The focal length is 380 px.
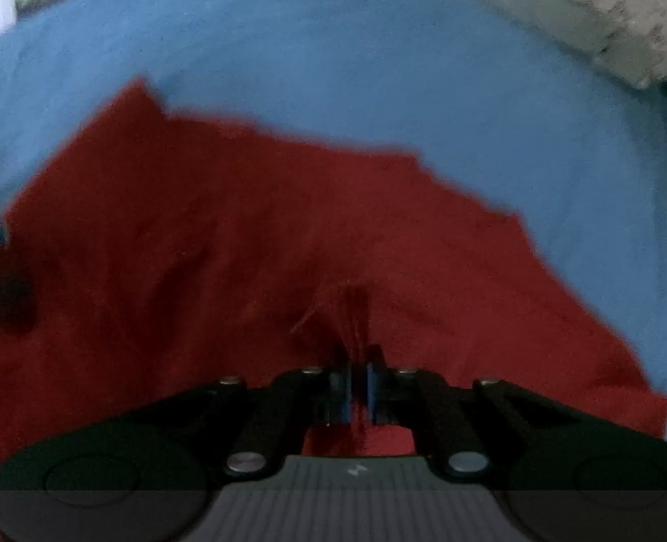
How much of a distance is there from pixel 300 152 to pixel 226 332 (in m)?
0.15

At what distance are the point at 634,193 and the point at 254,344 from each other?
573 millimetres

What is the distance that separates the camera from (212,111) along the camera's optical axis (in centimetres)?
31.0

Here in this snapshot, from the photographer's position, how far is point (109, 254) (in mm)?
182

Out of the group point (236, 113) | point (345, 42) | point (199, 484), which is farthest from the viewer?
point (345, 42)

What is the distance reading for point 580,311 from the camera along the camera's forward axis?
0.740ft

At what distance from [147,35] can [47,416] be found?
0.47 meters

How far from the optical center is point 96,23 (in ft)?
1.26

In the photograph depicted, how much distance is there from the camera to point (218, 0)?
1.565ft

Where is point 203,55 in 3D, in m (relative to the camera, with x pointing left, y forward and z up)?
(0.155, 0.370, 0.252)

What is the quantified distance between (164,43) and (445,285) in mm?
439

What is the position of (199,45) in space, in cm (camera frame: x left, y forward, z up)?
(16.9, 38.3, 27.9)

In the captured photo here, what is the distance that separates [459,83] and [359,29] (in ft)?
0.61

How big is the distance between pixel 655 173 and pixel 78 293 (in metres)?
0.86

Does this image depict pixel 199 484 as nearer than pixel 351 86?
Yes

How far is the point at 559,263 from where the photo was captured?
0.944 feet

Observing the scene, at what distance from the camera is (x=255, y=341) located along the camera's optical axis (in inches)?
6.83

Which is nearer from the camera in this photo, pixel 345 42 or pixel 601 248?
pixel 601 248

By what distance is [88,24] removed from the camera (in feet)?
1.25

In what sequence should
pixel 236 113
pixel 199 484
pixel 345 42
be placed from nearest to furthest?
pixel 199 484 → pixel 236 113 → pixel 345 42

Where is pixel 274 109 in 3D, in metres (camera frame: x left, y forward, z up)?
(0.057, 0.328, 0.151)

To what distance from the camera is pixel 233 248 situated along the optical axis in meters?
0.20

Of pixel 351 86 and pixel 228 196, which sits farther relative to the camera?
pixel 351 86
